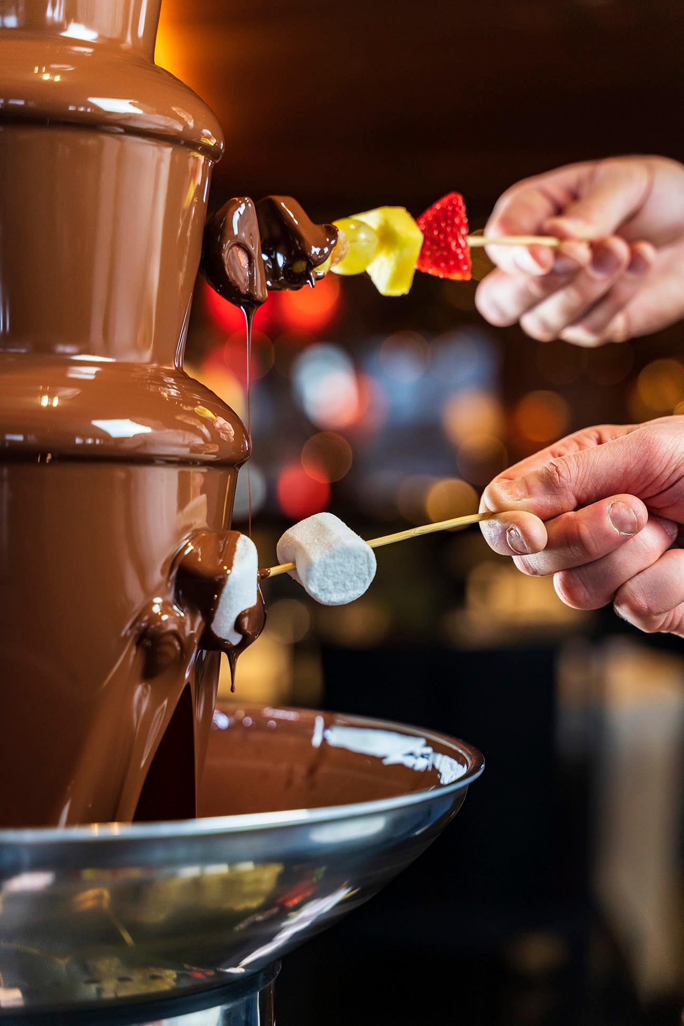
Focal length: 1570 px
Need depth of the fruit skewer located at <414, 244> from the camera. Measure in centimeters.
52.1 cm

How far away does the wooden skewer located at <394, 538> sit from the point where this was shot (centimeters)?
44.3 cm

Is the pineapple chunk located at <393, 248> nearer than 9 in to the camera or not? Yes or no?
no

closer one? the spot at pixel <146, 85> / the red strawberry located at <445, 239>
the spot at pixel <146, 85>

